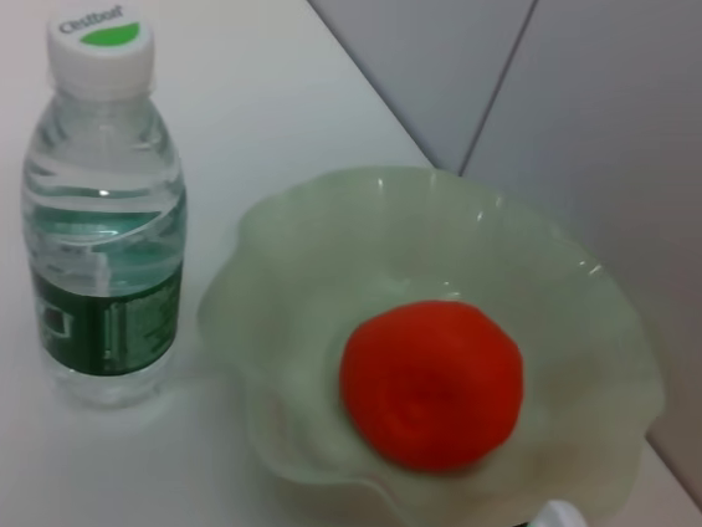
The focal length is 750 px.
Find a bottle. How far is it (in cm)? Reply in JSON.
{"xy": [102, 184], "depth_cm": 25.4}
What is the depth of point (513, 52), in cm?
43.5
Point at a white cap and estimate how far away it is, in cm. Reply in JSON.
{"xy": [100, 41], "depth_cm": 22.8}
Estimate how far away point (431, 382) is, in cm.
32.7
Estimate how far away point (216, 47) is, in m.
0.550
